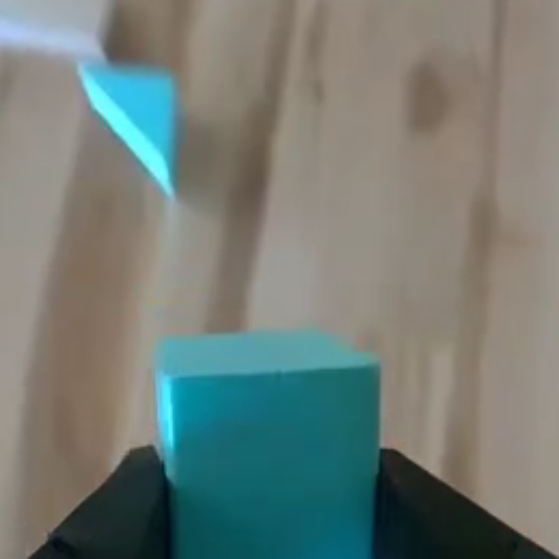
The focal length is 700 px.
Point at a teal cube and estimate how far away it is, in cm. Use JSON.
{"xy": [268, 456], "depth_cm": 9.6}
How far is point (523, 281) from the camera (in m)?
0.295
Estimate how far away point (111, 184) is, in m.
0.309
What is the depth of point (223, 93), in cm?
31.5
